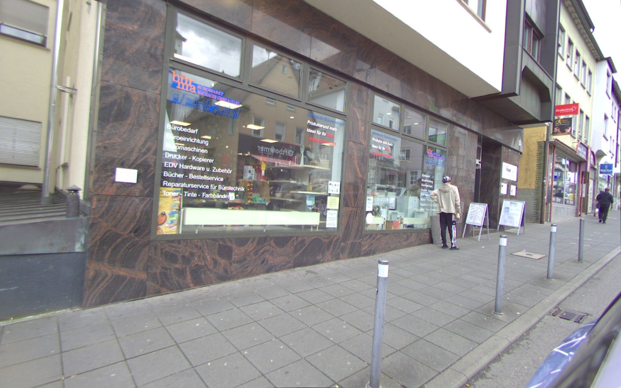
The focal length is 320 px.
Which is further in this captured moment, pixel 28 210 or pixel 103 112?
pixel 28 210

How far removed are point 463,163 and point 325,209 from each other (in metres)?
4.90

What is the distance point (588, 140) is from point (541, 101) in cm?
1297

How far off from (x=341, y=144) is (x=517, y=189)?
9398 millimetres

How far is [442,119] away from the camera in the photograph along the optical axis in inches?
328

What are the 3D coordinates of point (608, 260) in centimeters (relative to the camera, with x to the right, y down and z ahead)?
(666, 149, 707)

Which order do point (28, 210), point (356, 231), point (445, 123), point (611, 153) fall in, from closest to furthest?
point (28, 210) → point (356, 231) → point (445, 123) → point (611, 153)

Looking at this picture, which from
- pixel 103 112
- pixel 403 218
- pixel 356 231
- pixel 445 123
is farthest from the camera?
pixel 445 123

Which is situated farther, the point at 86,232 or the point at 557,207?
the point at 557,207

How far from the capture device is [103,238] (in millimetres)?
3551

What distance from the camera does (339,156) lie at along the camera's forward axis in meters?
6.18

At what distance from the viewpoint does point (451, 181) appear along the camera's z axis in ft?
25.8

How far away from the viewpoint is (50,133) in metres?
5.42

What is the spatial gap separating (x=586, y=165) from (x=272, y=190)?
803 inches

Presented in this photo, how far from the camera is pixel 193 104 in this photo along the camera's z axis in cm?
415

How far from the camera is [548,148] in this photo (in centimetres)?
1406

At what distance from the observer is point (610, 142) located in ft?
81.8

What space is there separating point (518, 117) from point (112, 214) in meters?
12.4

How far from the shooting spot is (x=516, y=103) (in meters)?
9.69

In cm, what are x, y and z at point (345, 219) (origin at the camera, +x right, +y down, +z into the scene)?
(74, 53, 600)

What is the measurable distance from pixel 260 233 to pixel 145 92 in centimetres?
238

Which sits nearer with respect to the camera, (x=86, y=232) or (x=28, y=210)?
(x=86, y=232)

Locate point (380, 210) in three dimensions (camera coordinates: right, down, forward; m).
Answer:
(1.88, 0.51, 8.18)
